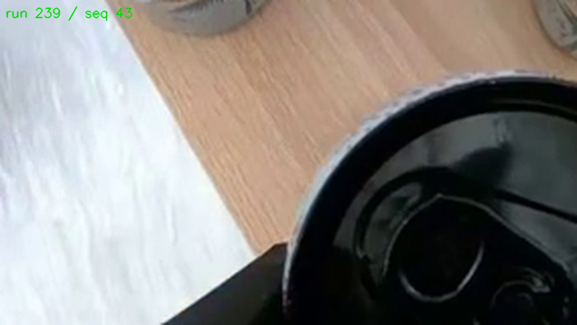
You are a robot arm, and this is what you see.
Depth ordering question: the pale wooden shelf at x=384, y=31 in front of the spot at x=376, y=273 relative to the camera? no
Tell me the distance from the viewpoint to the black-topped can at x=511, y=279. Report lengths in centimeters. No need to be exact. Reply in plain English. Roughly 8 cm from the viewpoint.
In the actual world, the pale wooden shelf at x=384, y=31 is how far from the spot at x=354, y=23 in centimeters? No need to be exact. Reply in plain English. It's about 1 cm.
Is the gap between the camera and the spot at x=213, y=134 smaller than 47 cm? yes
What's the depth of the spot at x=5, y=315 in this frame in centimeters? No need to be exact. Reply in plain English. Close to 40 cm.
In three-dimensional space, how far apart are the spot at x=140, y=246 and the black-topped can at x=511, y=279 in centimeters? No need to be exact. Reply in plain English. The distance is about 33 cm.
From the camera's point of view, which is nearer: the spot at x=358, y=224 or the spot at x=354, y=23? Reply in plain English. The spot at x=358, y=224 is closest.
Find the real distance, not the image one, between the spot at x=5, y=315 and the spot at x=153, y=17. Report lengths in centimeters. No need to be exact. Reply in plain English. Around 24 cm, point to point.
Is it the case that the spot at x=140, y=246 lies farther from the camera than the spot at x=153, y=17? yes
